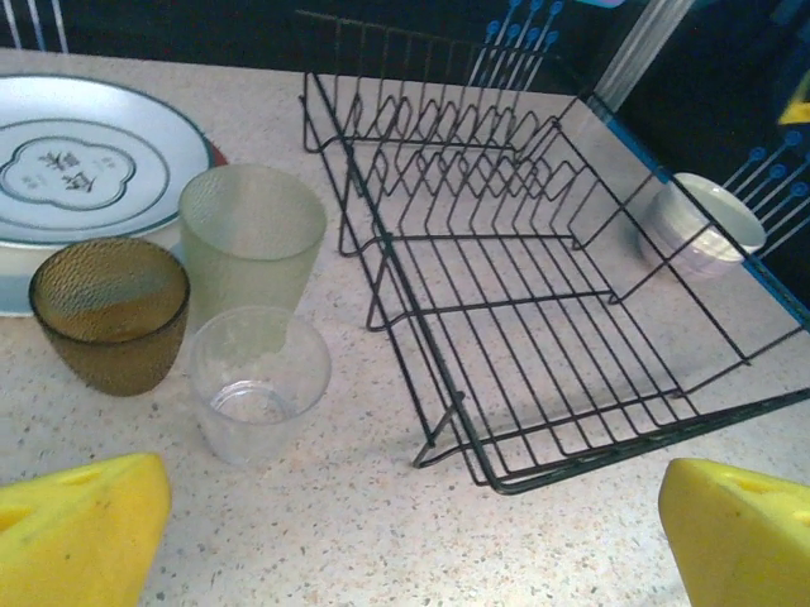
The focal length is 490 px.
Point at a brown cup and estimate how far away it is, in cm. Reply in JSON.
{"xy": [108, 297], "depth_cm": 29.8}
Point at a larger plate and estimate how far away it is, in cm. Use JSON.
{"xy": [99, 158], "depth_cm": 38.0}
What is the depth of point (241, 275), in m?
0.26
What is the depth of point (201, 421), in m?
0.26
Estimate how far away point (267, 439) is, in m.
0.26
